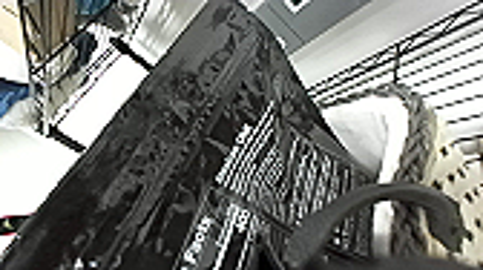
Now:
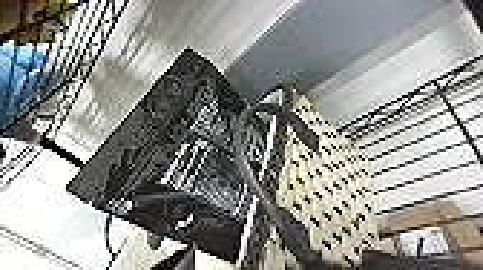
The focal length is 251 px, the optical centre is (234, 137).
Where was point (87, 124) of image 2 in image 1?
[159, 28]
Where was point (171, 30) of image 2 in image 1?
out of view
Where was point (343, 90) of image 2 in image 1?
out of view
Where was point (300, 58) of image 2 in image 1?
out of view
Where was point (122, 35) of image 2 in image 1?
out of view
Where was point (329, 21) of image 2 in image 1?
out of view
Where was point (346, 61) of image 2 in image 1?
out of view
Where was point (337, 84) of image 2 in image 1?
out of view
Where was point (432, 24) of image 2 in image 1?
out of view
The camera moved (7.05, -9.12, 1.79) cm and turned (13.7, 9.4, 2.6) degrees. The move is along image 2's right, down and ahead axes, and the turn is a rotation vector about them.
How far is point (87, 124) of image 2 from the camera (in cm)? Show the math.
In image 1: (159, 28)
Lens distortion: small
Without the rotation = (159, 28) rotated by (-13.7, -9.4, -2.6) degrees = (115, 94)
Parallax in y = 94 − 124 = -30 px
Pixels from centre = 94 − 137 = -43 px
Depth = (focal length × move down − pixels from centre × move ahead) ÷ parallax = (251 × (-9.12) − (-43) × 1.79) ÷ (-30) = (-2289.12 − (-76.97)) ÷ (-30) = -2212.15 ÷ (-30) = 73.7 cm
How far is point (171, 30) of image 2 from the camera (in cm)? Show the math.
In image 1: out of view, so can't triangulate
Depth ≈ 46.8 cm
